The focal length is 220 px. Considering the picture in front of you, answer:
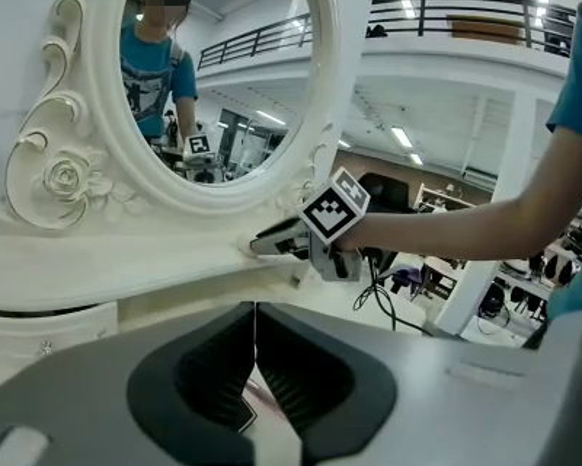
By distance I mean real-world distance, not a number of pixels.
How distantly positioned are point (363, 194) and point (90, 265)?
384mm

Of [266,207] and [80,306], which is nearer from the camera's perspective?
[80,306]

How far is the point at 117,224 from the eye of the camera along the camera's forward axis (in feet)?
0.901

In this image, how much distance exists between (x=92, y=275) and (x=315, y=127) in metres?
0.552

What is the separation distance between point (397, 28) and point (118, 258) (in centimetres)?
361.9

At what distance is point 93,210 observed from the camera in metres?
0.238

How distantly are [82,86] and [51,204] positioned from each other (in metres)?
0.161

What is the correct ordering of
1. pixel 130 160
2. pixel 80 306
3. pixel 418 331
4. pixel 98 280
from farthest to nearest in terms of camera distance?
pixel 418 331, pixel 130 160, pixel 98 280, pixel 80 306

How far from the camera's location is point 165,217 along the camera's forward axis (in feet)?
1.098

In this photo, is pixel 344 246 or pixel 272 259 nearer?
pixel 344 246

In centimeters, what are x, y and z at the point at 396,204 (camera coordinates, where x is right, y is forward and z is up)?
(63.7, 128.6, 15.7)

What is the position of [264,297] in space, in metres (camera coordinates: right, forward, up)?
(-0.054, 0.457, -0.137)

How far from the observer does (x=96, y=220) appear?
0.247 meters

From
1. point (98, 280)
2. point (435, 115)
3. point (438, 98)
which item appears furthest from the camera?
point (435, 115)

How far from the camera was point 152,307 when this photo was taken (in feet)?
1.005

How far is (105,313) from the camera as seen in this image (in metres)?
0.192

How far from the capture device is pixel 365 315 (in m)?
0.518

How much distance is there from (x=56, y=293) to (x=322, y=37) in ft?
2.331

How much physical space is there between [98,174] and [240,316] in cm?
29.6

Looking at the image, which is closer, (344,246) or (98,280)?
(98,280)

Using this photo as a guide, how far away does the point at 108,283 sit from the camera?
20.3cm

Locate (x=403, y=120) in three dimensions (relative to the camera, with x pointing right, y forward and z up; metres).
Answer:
(2.204, 3.689, 2.042)

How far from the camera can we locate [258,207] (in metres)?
0.493
